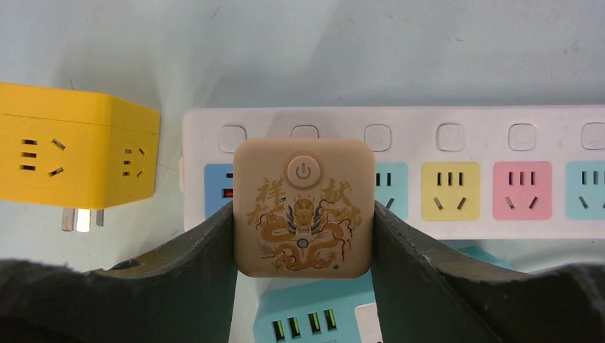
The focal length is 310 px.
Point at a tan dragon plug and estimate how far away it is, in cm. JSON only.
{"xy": [304, 179], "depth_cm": 11.7}
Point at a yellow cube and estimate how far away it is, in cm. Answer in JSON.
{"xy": [70, 153], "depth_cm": 14.9}
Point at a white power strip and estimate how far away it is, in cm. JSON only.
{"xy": [456, 171], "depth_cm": 17.6}
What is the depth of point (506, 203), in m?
0.18
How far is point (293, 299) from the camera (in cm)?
18.9
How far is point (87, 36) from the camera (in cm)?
20.5
